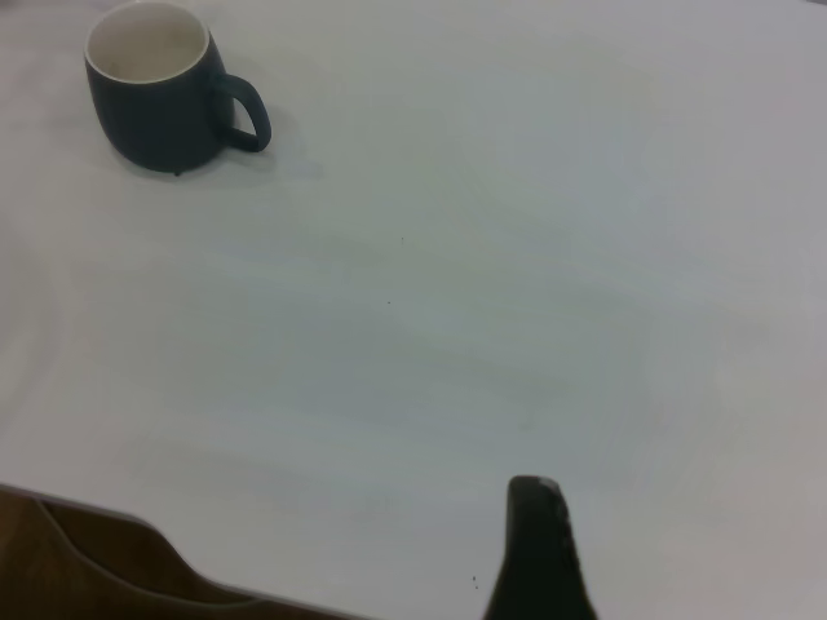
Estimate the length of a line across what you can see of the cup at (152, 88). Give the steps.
Actual size ≈ 9.0 cm
Edges: (94, 104), (223, 69)
Size in the image = √((223 - 94)² + (104 - 69)²) = 134 px
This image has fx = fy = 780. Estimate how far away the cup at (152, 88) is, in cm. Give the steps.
Depth = focal length × actual size / size in the image = 780 × 9.0 / 134 = 52.4 cm
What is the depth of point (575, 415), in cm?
49.4
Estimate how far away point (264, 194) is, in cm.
57.3
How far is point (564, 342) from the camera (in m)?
0.52
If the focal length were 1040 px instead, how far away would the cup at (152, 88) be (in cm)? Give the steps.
Depth = focal length × actual size / size in the image = 1040 × 9.0 / 134 = 69.9 cm
